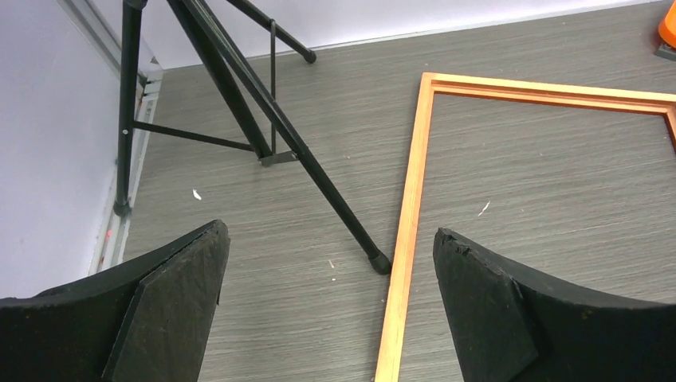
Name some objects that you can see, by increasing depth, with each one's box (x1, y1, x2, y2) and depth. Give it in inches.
1. black tripod: [114, 0, 391, 275], 11.7 in
2. wooden frame: [375, 72, 676, 382], 12.1 in

